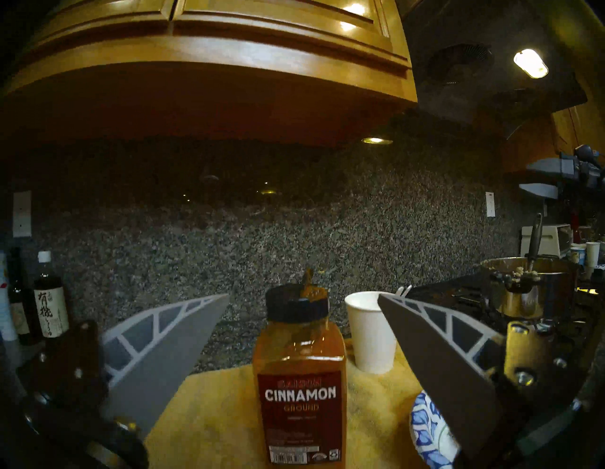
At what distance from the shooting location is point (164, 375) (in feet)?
0.222

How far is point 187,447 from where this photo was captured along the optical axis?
19.2cm

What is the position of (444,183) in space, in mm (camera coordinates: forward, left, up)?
(814, -535, 193)

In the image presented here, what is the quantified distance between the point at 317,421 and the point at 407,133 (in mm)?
844

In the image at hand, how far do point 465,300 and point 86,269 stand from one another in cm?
91.5

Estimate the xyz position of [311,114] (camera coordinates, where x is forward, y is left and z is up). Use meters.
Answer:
(0.451, -0.020, 0.245)

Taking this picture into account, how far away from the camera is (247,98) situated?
0.378 m

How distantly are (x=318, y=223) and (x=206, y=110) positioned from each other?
383mm

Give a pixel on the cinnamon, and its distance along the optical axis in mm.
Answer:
[300,373], 162 mm

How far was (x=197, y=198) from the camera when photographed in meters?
0.531

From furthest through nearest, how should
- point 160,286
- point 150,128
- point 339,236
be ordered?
1. point 339,236
2. point 160,286
3. point 150,128

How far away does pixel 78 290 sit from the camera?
0.436 m

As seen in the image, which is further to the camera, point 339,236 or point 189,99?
point 339,236

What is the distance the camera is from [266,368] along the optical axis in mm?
163

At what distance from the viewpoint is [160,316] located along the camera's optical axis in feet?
0.251

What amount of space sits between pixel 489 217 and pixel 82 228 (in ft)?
4.652

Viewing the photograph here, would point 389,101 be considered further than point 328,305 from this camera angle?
Yes

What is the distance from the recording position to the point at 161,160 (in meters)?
0.501
